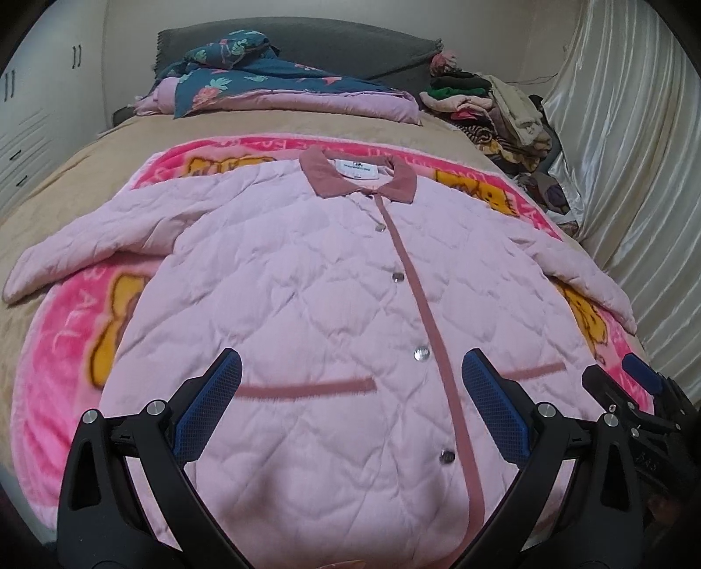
Input: How far does the pink quilted jacket at <315, 279> sit from the folded floral quilt at <271, 83>? Report lengths in cm. Reply in plain English.
Output: The distance is about 118.8 centimeters.
Input: How far does the spot at pixel <173, 89> sit from the spot at pixel <272, 304>? Report lengths in cm. Reply in plain English.
Output: The distance is about 143.1 centimeters.
Input: How far does the spot at pixel <486, 331> sit from the spot at pixel <527, 290>? Report lengths in cm. Reply in plain English.
Output: The distance is about 12.6 centimeters.
Input: How far does the spot at pixel <229, 269> sit from the spot at pixel <144, 349>? Report lengths in cm. Reply in plain English.
Output: The distance is about 13.2 centimeters.
Input: If you measured from the camera, would the spot at pixel <272, 304> or the folded floral quilt at <271, 83> be closer? Reply in plain English.
Output: The spot at pixel <272, 304>, by the look of it.
